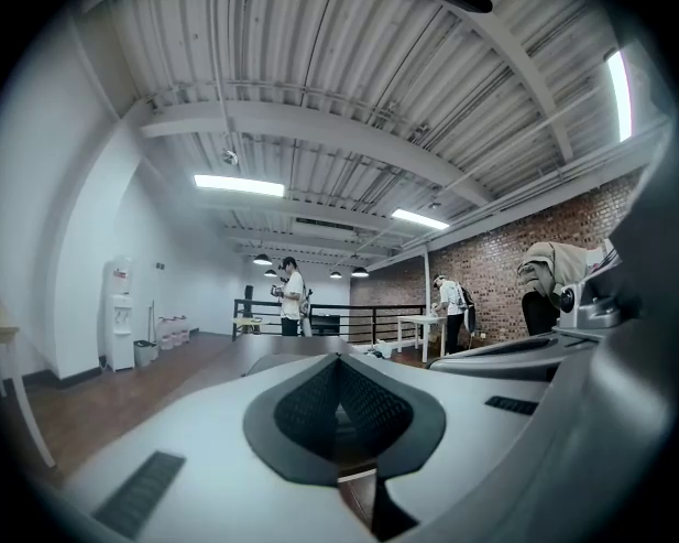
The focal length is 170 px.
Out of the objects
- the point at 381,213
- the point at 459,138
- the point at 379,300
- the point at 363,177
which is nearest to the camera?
the point at 459,138

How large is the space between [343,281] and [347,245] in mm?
1471

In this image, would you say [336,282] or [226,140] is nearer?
[226,140]

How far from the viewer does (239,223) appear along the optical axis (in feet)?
13.377

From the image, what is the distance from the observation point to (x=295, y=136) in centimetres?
135.5

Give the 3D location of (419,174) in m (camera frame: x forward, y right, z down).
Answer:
(1.860, 1.055, -1.268)

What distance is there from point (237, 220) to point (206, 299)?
87.46 inches

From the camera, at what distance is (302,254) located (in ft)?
19.564

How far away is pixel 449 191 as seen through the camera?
2533 mm

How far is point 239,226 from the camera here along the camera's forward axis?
169.40 inches

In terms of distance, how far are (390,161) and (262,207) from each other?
2.404 meters

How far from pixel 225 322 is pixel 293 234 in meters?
3.585

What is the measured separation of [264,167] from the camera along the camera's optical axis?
218.9 cm

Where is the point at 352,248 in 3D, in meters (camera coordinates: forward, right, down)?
(5.432, 0.437, -0.769)

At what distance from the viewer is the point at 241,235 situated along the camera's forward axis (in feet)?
14.334

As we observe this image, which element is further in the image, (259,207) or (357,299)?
(357,299)

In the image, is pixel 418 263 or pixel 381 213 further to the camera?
pixel 418 263

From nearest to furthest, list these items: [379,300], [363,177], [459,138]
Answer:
[459,138] < [363,177] < [379,300]

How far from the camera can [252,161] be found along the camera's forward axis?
2012 millimetres

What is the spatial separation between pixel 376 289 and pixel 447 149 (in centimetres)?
521.1

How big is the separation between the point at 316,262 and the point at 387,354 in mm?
4111

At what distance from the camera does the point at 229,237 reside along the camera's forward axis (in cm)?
425.9

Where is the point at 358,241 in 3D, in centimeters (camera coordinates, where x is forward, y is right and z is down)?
(522.9, 59.9, -95.6)
